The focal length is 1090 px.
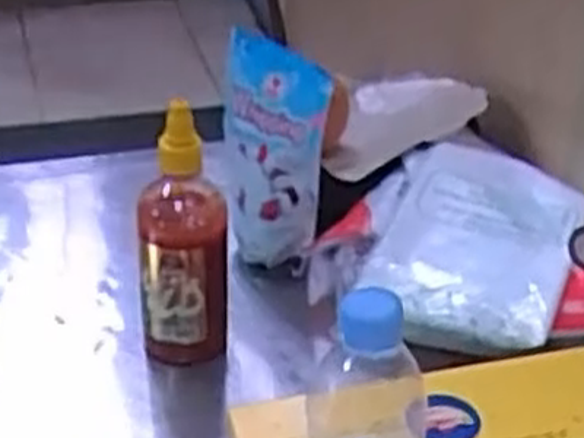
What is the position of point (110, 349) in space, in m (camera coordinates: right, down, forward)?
(-0.150, 0.109, 0.912)

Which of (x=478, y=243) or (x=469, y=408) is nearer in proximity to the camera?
(x=469, y=408)

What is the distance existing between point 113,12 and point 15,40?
11.18 inches

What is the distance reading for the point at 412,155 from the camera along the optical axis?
100.4cm

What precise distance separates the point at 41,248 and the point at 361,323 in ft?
1.747

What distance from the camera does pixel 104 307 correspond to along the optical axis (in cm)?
95.1

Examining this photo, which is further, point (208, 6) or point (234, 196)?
point (208, 6)

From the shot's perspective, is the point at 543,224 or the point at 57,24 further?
the point at 57,24

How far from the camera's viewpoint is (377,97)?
1.171 m

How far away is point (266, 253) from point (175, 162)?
18.0 centimetres

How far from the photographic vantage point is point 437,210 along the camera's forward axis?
92.7cm

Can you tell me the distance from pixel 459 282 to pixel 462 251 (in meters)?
0.043

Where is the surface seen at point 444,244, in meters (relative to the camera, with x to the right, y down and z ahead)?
(0.126, 0.021, 0.892)

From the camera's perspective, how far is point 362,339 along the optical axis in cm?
55.3

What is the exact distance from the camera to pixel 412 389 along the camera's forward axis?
2.383ft

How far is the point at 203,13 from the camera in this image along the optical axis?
226.3cm

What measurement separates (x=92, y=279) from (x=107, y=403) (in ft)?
0.536

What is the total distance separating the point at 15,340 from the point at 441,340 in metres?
0.348

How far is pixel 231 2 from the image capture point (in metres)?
2.262

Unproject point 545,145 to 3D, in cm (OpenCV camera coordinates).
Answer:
(24.9, -7.3, 105.7)

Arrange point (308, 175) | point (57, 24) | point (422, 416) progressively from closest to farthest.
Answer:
point (422, 416) → point (308, 175) → point (57, 24)

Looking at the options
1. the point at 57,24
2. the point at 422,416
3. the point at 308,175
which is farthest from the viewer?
the point at 57,24

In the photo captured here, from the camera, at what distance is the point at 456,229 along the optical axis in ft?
2.987
